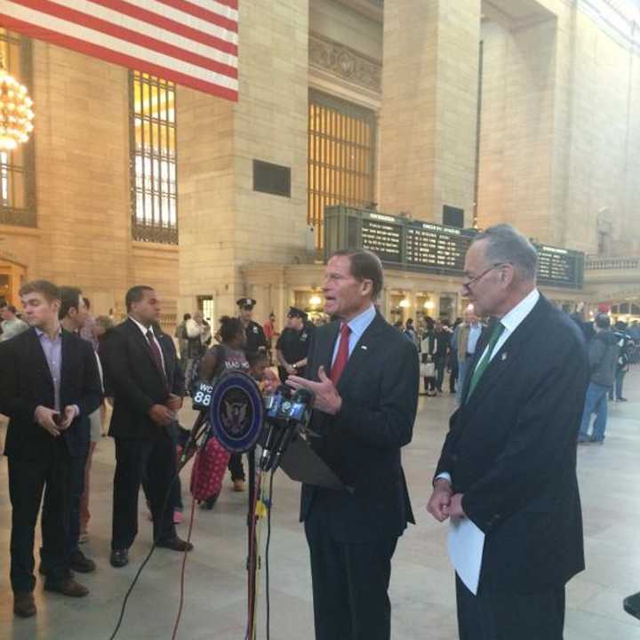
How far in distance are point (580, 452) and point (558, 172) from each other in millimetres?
25112

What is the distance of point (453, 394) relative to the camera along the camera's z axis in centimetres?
1255

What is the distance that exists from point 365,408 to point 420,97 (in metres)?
21.7

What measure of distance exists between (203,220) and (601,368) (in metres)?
12.7

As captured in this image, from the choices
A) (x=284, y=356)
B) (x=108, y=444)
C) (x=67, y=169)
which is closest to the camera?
(x=108, y=444)

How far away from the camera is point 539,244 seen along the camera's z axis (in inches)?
936

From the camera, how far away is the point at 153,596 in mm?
3391

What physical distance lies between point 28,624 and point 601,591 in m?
3.31

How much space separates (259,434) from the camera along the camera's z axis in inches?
71.2

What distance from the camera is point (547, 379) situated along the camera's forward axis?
173 cm

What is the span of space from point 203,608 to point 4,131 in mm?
14937

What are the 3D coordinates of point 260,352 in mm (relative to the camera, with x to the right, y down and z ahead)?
(-609, 329, 5836)

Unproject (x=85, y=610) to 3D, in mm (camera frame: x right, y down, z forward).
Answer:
(-1314, 1628, 3227)

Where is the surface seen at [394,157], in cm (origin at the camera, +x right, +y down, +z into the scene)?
(292, -638, 2262)

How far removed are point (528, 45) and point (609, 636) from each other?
31375 mm

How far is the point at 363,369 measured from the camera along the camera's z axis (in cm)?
214

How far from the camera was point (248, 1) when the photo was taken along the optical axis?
1648cm

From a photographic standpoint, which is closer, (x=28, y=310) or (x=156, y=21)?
(x=28, y=310)

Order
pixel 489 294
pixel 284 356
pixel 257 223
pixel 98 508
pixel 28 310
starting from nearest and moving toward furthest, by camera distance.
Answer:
pixel 489 294, pixel 28 310, pixel 98 508, pixel 284 356, pixel 257 223

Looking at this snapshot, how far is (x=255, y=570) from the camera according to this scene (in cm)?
202

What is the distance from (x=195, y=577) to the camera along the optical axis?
3645 mm

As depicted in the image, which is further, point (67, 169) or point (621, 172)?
point (621, 172)

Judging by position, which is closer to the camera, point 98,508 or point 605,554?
point 605,554
